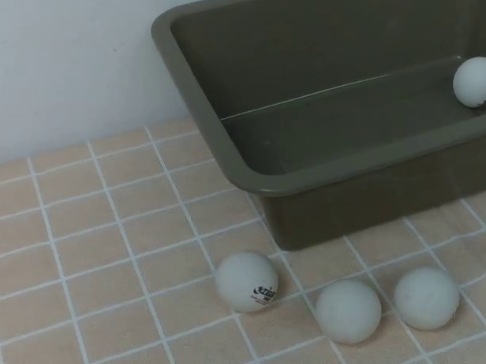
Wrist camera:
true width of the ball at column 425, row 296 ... 4 centimeters
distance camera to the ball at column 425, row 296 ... 43 centimeters
